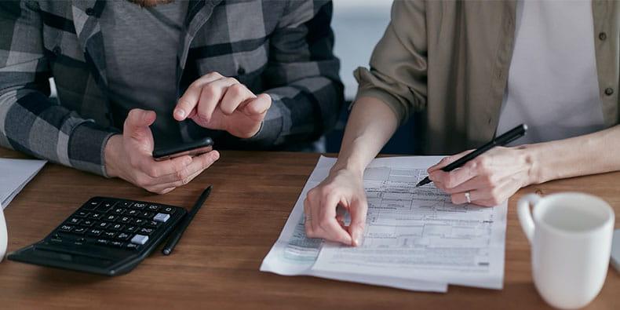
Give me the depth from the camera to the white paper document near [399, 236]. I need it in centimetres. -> 100.2 cm
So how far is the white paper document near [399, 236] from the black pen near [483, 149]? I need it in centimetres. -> 14.1 cm
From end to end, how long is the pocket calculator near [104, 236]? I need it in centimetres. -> 20.3 cm
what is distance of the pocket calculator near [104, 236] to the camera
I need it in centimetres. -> 103.5 cm
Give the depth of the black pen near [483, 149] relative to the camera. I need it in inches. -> 41.1 in
